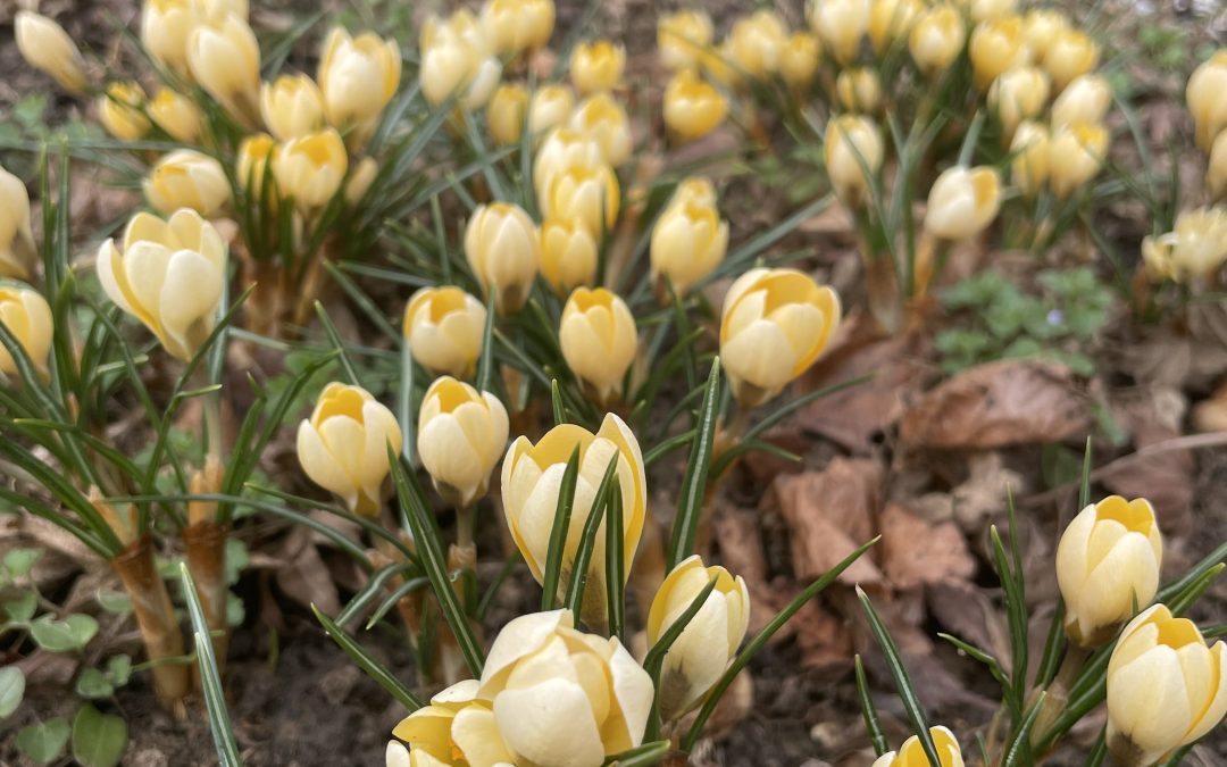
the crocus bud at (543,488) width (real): 2.5 cm.
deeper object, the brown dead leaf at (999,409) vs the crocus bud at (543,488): The brown dead leaf.
